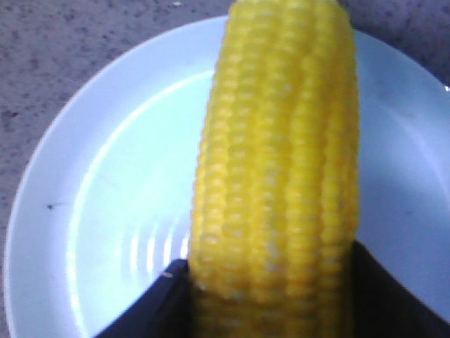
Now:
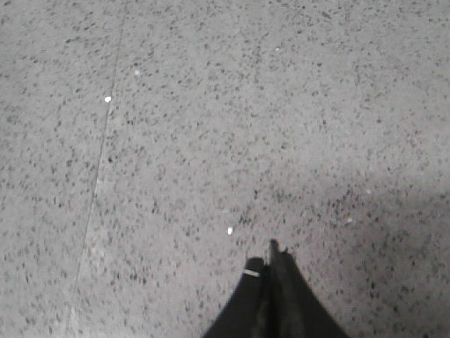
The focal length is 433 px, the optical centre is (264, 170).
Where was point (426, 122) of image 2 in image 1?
out of view
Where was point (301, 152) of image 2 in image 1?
out of view
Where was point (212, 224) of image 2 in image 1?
out of view
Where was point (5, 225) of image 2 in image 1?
out of view
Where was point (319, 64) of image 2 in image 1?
out of view
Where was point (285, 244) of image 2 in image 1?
out of view
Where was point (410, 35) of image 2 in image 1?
out of view
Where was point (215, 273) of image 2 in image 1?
out of view
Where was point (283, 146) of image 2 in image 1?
out of view
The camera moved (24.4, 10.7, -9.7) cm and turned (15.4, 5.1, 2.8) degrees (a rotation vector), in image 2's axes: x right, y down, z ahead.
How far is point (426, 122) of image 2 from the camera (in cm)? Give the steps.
Match in image 1: out of view, so can't triangulate
Depth by eye: about 24.3 cm
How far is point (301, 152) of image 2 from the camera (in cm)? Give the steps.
Match in image 1: out of view, so can't triangulate
Depth by eye: about 24.1 cm
